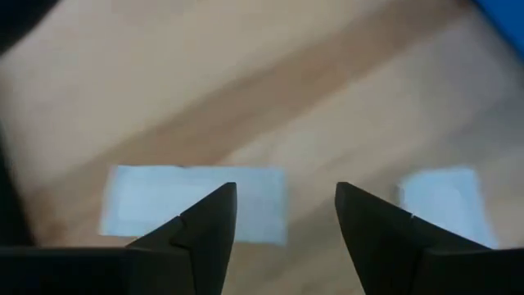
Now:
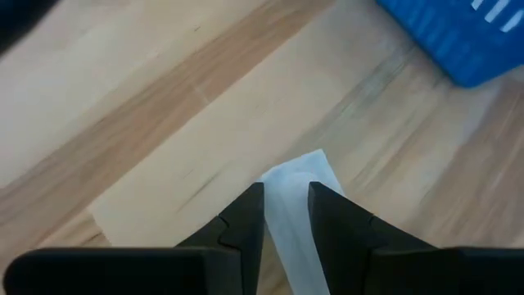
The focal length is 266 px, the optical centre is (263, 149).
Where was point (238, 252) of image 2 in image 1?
on the gripper
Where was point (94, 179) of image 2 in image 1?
[236, 145]
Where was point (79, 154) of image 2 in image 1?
[225, 119]
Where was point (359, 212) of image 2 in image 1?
on the gripper
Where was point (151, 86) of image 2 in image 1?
[295, 67]
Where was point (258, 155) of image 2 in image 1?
[389, 155]
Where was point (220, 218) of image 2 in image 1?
on the gripper
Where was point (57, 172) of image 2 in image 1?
[205, 131]
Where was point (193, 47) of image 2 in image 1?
[339, 35]
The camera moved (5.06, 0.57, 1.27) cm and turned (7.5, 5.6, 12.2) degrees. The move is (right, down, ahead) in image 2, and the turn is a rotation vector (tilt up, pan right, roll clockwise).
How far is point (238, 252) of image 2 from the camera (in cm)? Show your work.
In image 1: it moves with the camera, so can't triangulate
Estimated depth ~ 5.6 cm
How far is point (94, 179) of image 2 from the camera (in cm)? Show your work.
In image 1: (236, 145)
Lens distortion: small
Corrected for the turn = (236, 145) rotated by (-7.5, -5.6, -12.2) degrees = (213, 189)
Parallax in x = 213 - 94 = 119 px
Pixels from centre = 213 - 263 = -50 px
Depth = (focal length * move right - pixels from centre * move ahead) / parallax = (266 * 5.06 - (-50) * 1.27) / 119 = (1345.96 - (-63.5)) / 119 = 1409.46 / 119 = 11.8 cm
